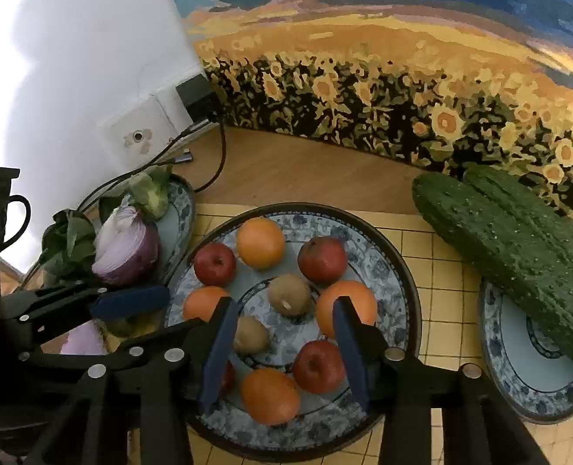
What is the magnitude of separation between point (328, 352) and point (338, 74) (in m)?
0.209

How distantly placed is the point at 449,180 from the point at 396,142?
3.59 inches

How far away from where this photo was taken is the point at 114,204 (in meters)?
0.229

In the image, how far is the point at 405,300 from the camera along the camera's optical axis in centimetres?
14.6

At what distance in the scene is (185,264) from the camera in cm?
20.0

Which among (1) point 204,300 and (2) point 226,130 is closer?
(1) point 204,300

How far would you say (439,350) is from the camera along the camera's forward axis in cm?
13.5

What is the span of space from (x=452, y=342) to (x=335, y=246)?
0.330 feet

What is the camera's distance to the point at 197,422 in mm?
130

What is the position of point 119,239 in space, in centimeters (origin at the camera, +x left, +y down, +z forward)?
(13.8, 0.5, 19.1)

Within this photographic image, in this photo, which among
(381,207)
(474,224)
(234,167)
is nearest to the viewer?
(474,224)

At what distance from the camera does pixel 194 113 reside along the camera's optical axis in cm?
26.3

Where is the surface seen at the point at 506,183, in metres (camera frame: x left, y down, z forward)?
(-0.143, -0.032, 0.129)

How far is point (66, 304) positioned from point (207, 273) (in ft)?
0.334

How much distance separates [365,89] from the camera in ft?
0.638

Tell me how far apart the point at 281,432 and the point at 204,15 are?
36.7 centimetres

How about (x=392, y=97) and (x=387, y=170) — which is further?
(x=387, y=170)

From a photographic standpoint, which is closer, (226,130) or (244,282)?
(244,282)

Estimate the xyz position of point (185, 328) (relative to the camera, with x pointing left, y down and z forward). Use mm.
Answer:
(54, 51, 129)

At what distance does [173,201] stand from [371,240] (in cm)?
20.4

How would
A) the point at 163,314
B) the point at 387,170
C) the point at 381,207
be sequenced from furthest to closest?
the point at 387,170 → the point at 381,207 → the point at 163,314

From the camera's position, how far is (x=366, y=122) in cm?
22.1

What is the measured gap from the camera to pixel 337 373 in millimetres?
122
